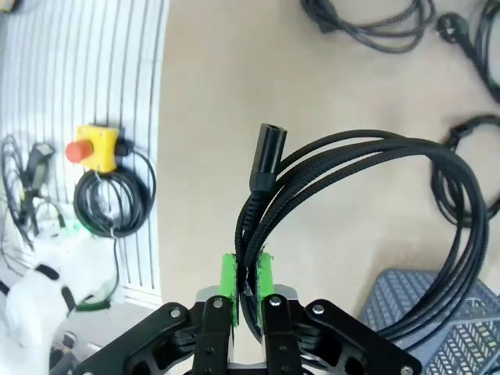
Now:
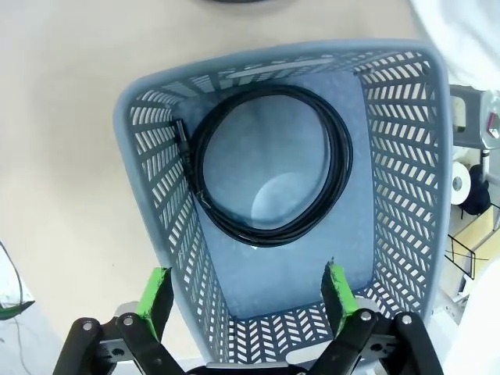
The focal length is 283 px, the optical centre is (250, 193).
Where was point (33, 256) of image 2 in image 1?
hidden
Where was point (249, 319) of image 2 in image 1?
out of view
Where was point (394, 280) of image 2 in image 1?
out of view
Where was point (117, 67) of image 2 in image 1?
[361, 230]
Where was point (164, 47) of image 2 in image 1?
[398, 231]
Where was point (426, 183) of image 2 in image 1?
[479, 360]
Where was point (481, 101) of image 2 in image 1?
out of view
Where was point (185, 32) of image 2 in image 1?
[415, 226]
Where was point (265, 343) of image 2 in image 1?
out of view
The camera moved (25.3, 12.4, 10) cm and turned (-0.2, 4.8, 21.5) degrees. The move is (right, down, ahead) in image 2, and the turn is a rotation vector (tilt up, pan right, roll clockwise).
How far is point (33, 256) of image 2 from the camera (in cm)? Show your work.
In image 1: hidden, so can't triangulate
Estimated depth ≈ 30.1 cm
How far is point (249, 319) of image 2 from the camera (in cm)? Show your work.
In image 1: out of view, so can't triangulate
Estimated depth ≈ 35.3 cm
